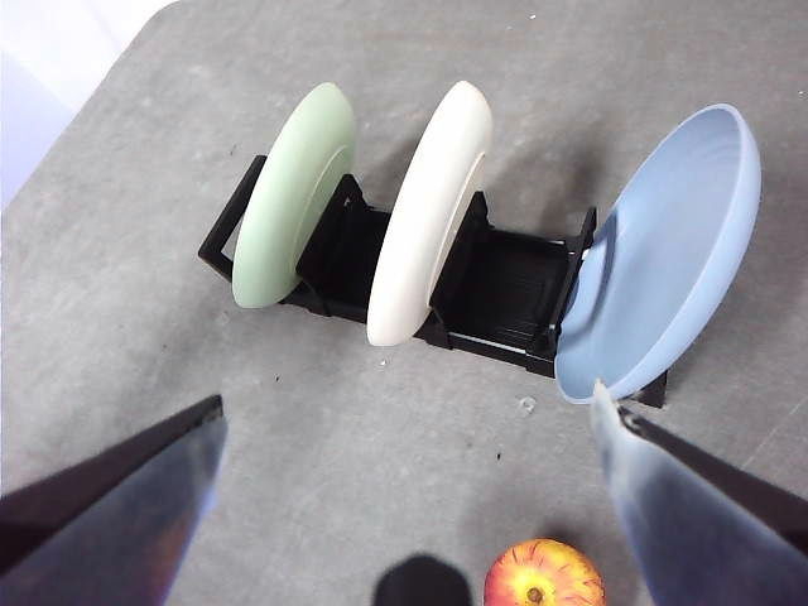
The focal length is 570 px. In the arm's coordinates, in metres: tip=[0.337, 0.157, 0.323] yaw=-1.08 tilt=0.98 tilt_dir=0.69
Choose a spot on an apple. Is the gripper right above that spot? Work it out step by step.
Apple: pixel (542, 573)
Where the gripper would land: (530, 568)
Offset right in the image ≈ 0.007 m
Offset up in the image ≈ -0.002 m
Image right, in the arm's axes = (cos(yaw), sin(yaw)) = (cos(-1.08), sin(-1.08)) = (0.471, -0.882)
Image up, in the arm's axes = (-sin(yaw), cos(yaw)) = (0.882, 0.471)
Move = offset right × image right + offset up × image up = 0.007 × (0.471, -0.882) + (-0.002) × (0.882, 0.471) = (0.002, -0.007) m
Goal = tip + move = (0.337, 0.157) + (0.002, -0.007) = (0.339, 0.150) m
Length of the move = √(0.002² + (-0.007)²) = 0.007 m
Lined up (within 0.02 m)? 0.007 < 0.02, so yes
